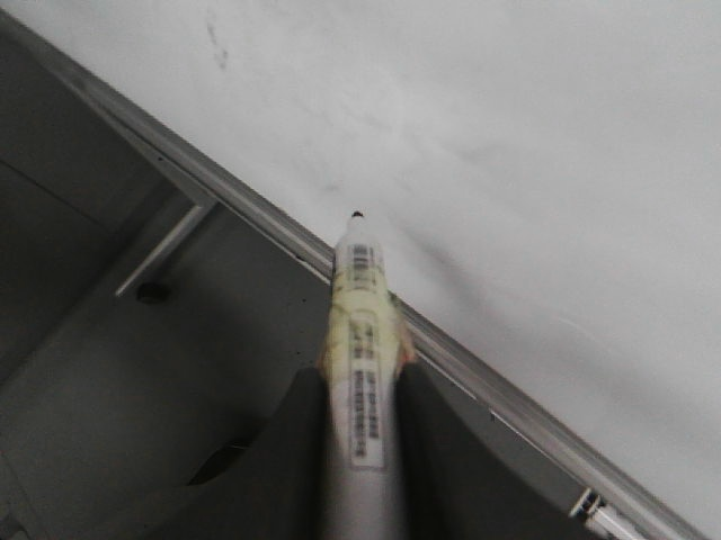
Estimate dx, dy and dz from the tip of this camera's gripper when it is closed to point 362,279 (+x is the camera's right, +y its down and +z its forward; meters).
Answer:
(-0.001, -0.027, 0.020)

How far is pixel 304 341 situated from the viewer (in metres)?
1.194

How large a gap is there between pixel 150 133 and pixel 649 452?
352 mm

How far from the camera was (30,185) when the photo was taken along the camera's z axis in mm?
1038

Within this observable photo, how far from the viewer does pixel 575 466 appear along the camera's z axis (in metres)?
0.264

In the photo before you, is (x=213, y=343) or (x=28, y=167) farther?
(x=213, y=343)

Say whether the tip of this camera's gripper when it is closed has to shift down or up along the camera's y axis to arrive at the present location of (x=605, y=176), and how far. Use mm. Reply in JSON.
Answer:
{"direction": "up", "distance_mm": 61}

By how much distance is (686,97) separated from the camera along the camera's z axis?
168 millimetres

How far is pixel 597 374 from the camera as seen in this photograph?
0.236 m

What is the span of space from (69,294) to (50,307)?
0.160 ft

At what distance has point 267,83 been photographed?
0.289 m

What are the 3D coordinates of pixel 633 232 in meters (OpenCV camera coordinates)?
(0.095, -0.009, 0.197)

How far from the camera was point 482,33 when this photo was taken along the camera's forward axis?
0.659ft

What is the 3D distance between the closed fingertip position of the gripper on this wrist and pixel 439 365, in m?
0.181

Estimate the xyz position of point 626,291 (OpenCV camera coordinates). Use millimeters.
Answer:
(99, 13, 209)

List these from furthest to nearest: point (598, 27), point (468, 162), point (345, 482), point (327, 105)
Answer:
point (327, 105) > point (468, 162) > point (598, 27) > point (345, 482)

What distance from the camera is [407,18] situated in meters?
0.218

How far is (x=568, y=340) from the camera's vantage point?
23.8 cm

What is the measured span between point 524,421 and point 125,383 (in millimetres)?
1177

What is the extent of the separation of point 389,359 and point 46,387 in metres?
1.426

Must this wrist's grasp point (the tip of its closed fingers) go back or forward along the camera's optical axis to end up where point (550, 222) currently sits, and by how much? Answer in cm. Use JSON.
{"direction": "forward", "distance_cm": 10.0}

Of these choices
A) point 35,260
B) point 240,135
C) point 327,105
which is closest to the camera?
point 327,105

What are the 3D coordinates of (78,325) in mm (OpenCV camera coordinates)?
(-683, 161, 1327)

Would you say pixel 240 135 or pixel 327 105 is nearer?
pixel 327 105

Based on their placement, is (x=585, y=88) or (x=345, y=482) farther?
(x=585, y=88)

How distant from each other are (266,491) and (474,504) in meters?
0.026

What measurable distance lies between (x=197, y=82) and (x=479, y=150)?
0.617 ft
